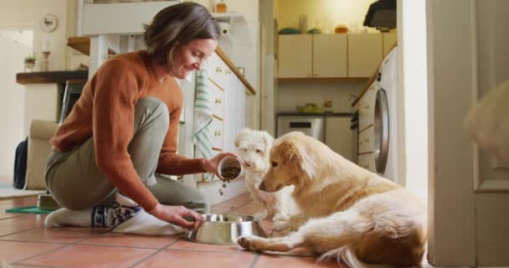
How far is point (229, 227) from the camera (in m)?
1.631
